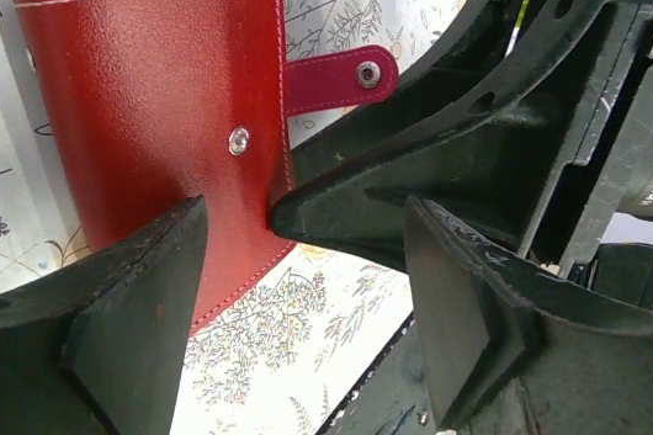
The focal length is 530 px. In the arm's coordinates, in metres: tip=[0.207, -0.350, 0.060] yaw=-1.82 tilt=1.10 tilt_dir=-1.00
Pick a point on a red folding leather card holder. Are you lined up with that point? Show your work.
Red folding leather card holder: pixel (173, 90)
Where the gripper would land if lowered straight down: (239, 196)
Gap right in the picture ≈ -0.025 m
Gap up in the picture ≈ 0.035 m
Picture right, in the arm's axes = (cos(yaw), sin(yaw)) = (cos(-1.82), sin(-1.82)) = (-0.247, -0.969)
Picture up, in the arm's axes = (-sin(yaw), cos(yaw)) = (0.969, -0.247)
Move = gap right * picture right + gap up * picture up = -0.025 * (-0.247, -0.969) + 0.035 * (0.969, -0.247) = (0.040, 0.016) m
Target = tip + move = (0.207, -0.350) + (0.040, 0.016) = (0.247, -0.334) m
Distance to move = sqrt(0.040^2 + 0.016^2) = 0.043 m
Lined up (within 0.02 m)? 0.043 >= 0.02, so no
